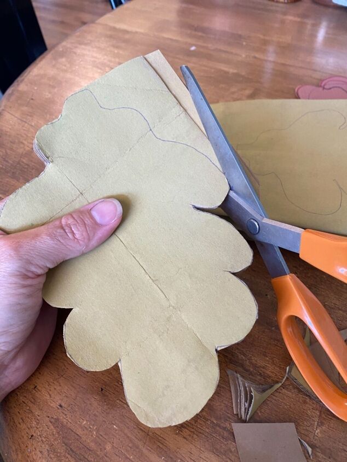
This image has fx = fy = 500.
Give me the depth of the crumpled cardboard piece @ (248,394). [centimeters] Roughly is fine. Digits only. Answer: 28
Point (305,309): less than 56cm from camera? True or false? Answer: true
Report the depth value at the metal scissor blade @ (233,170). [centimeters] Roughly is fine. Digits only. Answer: 29
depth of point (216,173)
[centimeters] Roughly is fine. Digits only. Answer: 29
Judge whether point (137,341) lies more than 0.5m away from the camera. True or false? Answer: false
